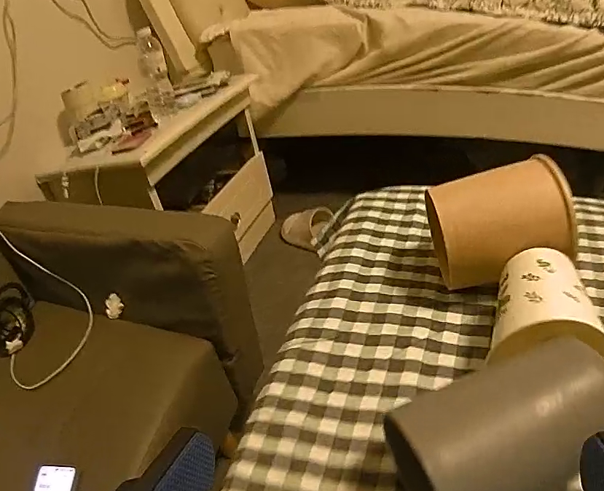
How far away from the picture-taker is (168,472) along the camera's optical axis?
0.286ft

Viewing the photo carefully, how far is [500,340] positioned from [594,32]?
102.6cm

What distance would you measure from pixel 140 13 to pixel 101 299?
0.941m

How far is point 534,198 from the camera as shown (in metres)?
0.255

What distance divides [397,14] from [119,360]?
1004 mm

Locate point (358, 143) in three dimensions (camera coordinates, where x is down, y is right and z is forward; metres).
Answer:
(-0.389, 0.204, 1.662)

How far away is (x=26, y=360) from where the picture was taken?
65.8cm

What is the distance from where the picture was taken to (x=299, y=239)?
1.266m

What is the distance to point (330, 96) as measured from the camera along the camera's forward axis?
116.8cm

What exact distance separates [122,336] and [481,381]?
1.979 feet

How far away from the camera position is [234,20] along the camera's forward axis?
129.9cm

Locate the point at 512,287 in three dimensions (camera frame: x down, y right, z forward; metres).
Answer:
(0.022, 0.117, 0.230)

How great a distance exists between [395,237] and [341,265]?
55 mm

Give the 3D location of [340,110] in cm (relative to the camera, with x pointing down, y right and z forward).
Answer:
(-36.9, 9.3, 118.3)

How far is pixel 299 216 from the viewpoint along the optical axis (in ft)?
4.300

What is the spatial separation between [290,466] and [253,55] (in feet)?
3.881

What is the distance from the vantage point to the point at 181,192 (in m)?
1.111

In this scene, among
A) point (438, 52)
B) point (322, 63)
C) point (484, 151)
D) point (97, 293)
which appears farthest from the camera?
point (484, 151)

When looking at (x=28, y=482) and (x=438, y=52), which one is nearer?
(x=28, y=482)

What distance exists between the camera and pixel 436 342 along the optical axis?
27.0cm

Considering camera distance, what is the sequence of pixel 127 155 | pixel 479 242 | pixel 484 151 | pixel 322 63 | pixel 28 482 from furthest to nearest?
pixel 484 151
pixel 322 63
pixel 127 155
pixel 28 482
pixel 479 242

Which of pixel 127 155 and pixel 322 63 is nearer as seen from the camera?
pixel 127 155

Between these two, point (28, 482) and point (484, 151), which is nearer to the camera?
point (28, 482)
